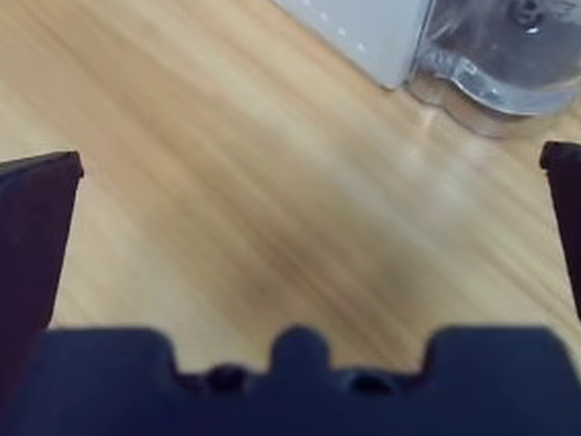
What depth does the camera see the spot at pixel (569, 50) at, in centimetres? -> Approximately 21.4 cm
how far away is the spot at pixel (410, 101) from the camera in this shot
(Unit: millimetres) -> Approximately 292 mm
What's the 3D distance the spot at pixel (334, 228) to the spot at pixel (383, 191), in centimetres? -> Approximately 2.9 cm
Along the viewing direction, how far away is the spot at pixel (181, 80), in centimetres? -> Approximately 29.8 cm
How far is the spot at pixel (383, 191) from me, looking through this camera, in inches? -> Approximately 10.9 in
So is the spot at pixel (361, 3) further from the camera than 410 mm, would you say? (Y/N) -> N
